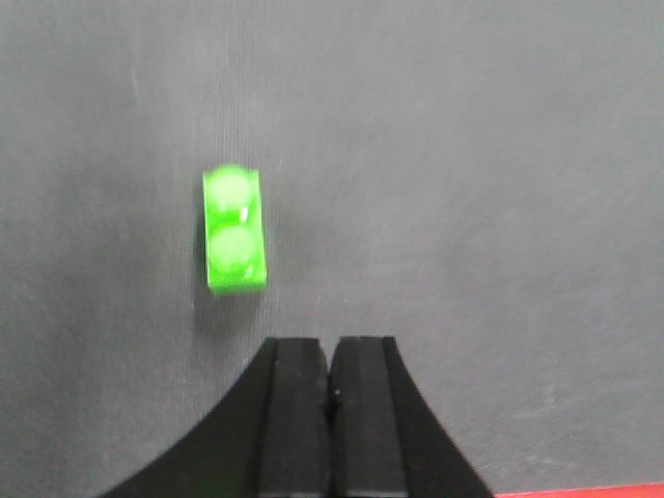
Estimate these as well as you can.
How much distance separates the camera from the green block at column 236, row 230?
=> approximately 276 millimetres
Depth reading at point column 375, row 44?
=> approximately 366 millimetres
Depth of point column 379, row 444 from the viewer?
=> approximately 80 millimetres
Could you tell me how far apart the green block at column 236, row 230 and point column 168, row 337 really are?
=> approximately 79 millimetres
